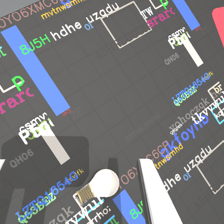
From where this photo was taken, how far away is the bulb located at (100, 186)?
About 168 mm from the camera.
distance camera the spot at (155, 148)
About 211 mm from the camera.
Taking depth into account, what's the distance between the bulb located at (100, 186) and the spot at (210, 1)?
Approximately 259 mm.
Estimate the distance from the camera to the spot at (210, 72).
246 mm or so.
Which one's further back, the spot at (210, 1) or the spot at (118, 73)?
The spot at (210, 1) is the more distant one.
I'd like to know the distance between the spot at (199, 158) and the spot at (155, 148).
About 54 mm, straight-line.
